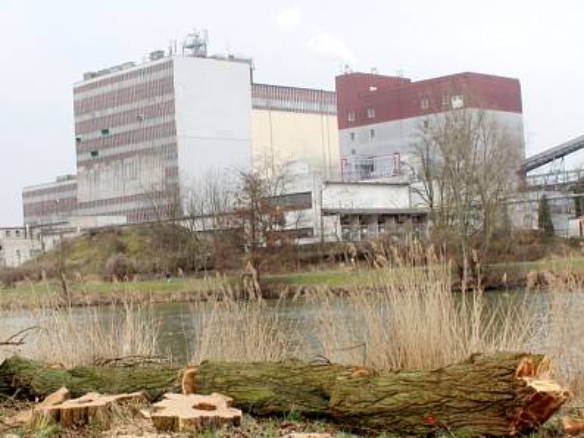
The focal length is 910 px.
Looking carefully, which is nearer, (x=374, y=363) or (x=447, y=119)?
(x=374, y=363)

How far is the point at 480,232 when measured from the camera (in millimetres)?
36935

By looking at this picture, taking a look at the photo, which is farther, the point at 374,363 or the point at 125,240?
the point at 125,240

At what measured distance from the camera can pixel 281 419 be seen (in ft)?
23.9

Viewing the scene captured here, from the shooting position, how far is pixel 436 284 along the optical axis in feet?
32.2

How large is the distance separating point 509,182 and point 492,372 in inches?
1809

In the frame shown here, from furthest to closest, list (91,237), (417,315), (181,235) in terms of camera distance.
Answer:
(91,237) > (181,235) > (417,315)

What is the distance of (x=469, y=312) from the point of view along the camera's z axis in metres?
12.3

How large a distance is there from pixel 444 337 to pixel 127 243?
6254cm

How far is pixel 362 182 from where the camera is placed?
70818 mm

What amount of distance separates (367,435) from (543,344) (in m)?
4.07

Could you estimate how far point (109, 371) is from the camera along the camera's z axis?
8.65m

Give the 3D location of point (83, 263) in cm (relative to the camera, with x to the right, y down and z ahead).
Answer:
(-1497, 319, 6441)

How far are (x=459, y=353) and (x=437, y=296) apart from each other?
65 centimetres

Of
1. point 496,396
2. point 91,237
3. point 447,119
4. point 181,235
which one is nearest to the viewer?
point 496,396

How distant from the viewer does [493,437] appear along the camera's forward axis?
6392 millimetres

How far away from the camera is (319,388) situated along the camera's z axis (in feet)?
24.1

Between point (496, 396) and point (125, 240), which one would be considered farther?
point (125, 240)

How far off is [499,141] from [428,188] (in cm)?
979

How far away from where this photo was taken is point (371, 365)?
9662 millimetres

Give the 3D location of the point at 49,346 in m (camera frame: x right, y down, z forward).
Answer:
(-3.17, 1.66, 11.64)

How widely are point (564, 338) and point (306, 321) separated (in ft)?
26.7

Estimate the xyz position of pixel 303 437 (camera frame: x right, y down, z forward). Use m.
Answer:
(0.09, 1.57, 6.53)
